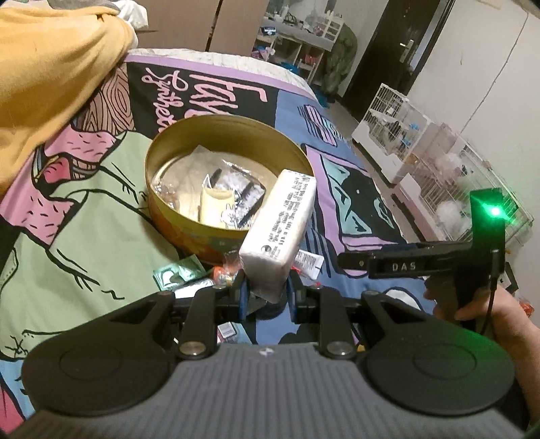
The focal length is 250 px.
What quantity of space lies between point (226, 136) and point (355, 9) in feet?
9.657

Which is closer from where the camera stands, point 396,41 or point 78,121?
point 78,121

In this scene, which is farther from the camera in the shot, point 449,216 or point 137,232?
point 449,216

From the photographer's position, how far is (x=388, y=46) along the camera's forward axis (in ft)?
6.446

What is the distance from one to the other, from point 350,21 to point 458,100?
1.631 meters

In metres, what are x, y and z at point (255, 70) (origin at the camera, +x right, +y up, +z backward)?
(-0.045, 0.539, -0.825)

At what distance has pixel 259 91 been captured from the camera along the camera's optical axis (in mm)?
724

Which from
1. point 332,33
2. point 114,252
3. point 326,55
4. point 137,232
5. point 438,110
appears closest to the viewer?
point 114,252

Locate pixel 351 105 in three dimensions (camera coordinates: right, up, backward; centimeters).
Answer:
(98.5, 128.6, -263.1)

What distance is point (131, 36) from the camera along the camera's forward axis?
1.934 ft

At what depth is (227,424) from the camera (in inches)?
1.42

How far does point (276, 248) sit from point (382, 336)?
0.178ft

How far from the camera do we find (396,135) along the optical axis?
164.8cm

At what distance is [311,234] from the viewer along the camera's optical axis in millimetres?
415

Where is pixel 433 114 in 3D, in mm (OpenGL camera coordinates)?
(1429, 874, -1691)

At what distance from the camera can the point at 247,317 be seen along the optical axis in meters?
0.303

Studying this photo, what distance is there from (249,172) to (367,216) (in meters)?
0.253

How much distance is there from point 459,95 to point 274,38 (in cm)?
165.5

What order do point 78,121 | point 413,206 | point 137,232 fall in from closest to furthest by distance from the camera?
1. point 137,232
2. point 78,121
3. point 413,206

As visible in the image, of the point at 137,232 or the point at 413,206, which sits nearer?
the point at 137,232

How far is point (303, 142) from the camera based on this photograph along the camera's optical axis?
1.925 feet

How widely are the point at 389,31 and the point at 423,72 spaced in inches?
26.78

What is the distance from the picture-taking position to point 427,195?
137.5 cm
